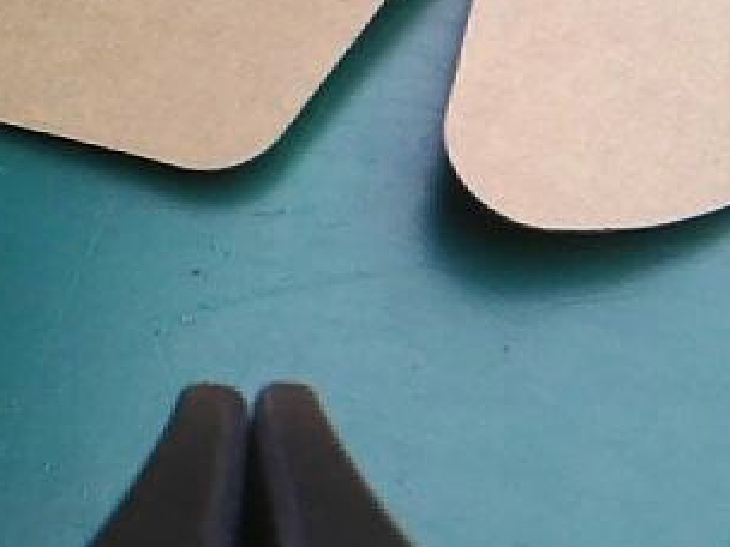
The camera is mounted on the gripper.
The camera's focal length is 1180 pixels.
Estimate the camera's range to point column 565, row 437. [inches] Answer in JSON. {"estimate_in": 10}
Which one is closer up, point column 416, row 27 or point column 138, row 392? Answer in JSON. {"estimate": "point column 138, row 392"}
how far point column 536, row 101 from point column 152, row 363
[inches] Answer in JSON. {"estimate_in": 4}
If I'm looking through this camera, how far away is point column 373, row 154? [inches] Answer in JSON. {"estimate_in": 11}
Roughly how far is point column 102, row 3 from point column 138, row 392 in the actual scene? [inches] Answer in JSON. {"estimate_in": 4}
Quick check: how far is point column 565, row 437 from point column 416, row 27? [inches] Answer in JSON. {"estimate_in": 4}
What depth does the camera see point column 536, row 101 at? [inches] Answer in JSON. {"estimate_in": 10}
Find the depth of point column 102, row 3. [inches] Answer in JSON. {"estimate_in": 11}
